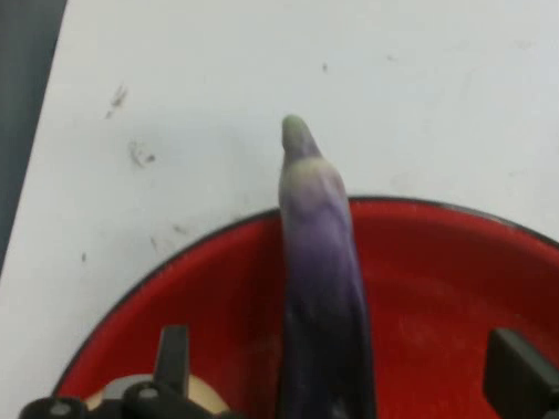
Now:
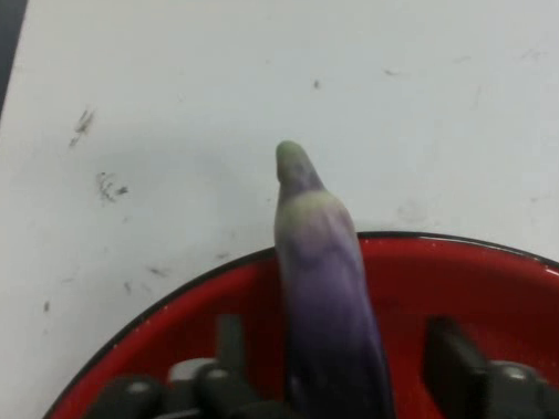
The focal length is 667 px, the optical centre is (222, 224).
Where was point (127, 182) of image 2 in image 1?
[155, 151]
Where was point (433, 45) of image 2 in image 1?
[430, 35]
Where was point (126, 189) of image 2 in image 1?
[154, 157]
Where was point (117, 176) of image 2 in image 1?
[147, 145]
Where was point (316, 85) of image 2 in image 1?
[323, 68]
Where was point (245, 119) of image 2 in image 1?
[260, 98]
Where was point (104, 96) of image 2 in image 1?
[136, 75]
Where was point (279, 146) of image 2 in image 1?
[285, 119]
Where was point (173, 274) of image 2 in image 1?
[193, 232]
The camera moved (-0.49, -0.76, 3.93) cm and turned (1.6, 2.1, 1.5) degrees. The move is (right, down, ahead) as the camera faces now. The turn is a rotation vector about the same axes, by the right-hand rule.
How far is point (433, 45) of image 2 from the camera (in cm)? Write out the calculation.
In image 1: (430, 35)
Lens distortion: small
With the camera's turn undone = (430, 35) rotated by (-1.6, -2.1, -1.5) degrees = (397, 52)
Shift in x = 397 − 433 = -36 px
Pixels from centre = 397 − 222 = 175 px
Depth = (focal length × move right − pixels from centre × move ahead) / shift = (667 × (-0.49) − 175 × 3.93) / (-36) = (-326.83 − 687.75) / (-36) = -1014.58 / (-36) = 28.2 cm
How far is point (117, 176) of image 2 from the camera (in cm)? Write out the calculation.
In image 1: (147, 145)
Lens distortion: small
With the camera's turn undone = (147, 145) rotated by (-1.6, -2.1, -1.5) degrees = (121, 166)
Shift in y = 166 − 176 = -10 px
Pixels from centre = 166 − 224 = -58 px
Depth = (focal length × move down − pixels from centre × move ahead) / shift = (667 × (-0.76) − (-58) × 3.93) / (-10) = (-506.92 − (-227.94)) / (-10) = -278.98 / (-10) = 27.9 cm
